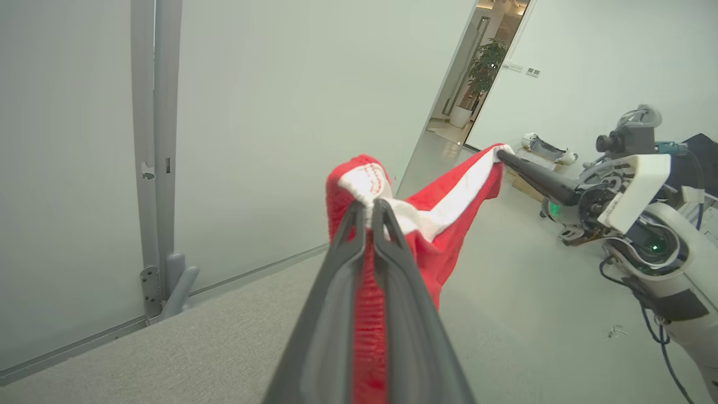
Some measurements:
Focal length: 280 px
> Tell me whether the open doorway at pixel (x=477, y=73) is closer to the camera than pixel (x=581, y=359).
no
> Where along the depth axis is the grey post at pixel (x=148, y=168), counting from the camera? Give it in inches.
20.8 in
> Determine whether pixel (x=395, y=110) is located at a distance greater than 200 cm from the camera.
no
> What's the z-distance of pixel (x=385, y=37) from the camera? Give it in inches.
31.7 in
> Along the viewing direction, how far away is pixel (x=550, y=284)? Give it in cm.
163.6 cm
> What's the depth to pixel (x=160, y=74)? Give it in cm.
47.4 cm
